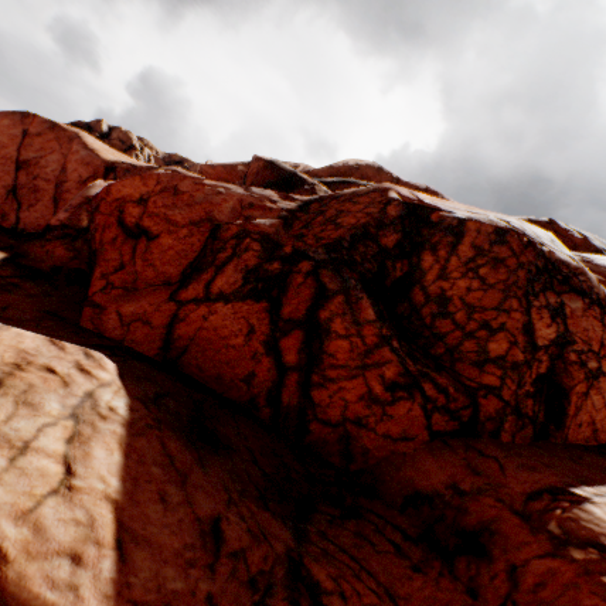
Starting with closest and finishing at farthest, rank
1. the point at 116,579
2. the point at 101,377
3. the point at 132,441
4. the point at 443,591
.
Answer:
the point at 116,579 → the point at 132,441 → the point at 101,377 → the point at 443,591

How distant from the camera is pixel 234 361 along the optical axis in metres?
11.8

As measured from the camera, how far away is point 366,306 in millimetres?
11485

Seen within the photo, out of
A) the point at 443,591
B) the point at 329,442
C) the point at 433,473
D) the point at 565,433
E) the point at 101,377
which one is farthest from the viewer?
the point at 565,433

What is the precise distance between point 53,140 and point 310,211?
2290cm

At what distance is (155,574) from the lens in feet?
17.3

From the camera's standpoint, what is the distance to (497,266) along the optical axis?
12.4 metres

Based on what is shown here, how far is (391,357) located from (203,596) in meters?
6.97

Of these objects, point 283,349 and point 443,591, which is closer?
point 443,591

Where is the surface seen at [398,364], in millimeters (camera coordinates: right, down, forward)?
(2303, 1524, 11065)

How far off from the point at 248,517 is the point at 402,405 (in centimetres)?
530

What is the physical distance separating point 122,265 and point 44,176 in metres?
17.3

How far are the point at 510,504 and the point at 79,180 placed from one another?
25859 mm

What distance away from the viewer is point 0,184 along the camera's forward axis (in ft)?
89.6

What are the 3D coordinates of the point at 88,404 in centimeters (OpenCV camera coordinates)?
(-311, 147, 635)

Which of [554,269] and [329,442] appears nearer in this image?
[329,442]

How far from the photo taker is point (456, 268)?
12616 millimetres

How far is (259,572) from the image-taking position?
6330 mm

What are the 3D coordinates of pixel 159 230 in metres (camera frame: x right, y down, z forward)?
(-4.52, -2.25, 14.13)

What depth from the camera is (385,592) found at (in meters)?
7.53

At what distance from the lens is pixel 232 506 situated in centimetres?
684

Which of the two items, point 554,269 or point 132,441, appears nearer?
point 132,441

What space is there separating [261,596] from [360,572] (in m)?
2.11
